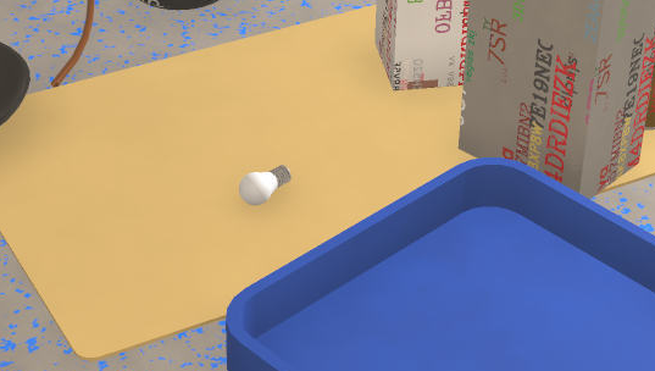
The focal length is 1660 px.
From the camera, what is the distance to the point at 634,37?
3.279ft

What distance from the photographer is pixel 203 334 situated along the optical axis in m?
0.941

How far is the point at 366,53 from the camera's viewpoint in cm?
118.6

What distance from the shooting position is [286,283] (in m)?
0.929

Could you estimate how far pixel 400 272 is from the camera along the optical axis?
980mm

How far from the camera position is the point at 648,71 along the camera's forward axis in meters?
1.033

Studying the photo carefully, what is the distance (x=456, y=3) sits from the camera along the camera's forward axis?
1113 millimetres

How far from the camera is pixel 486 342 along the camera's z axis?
932mm

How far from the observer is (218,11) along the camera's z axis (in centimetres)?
123.5
